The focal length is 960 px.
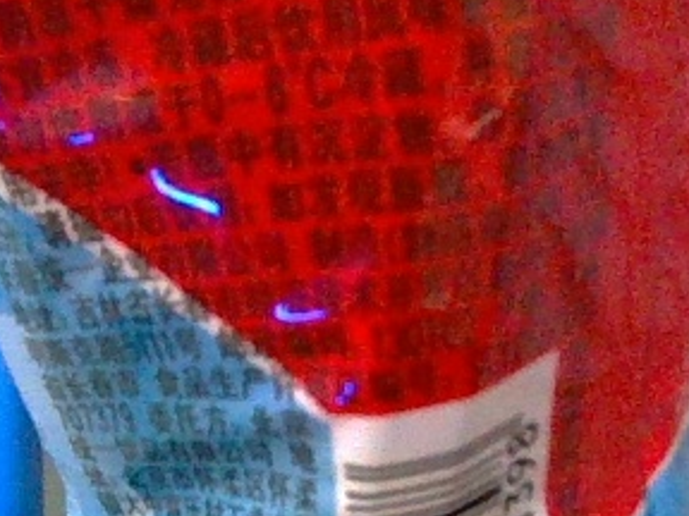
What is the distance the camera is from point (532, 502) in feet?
0.20

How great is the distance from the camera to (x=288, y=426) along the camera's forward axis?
0.06m

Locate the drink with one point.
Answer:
(331, 249)

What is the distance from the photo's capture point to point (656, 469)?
0.06 m

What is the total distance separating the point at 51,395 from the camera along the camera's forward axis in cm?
6.3

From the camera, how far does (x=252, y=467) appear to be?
59 millimetres

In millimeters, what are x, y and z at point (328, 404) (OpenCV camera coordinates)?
(-1, 9, 58)

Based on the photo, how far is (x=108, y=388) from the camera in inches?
2.41

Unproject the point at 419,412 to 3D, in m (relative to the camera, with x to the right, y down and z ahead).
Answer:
(0.005, 0.009, 0.058)

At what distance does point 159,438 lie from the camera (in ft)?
0.20

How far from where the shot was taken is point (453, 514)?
0.06 meters
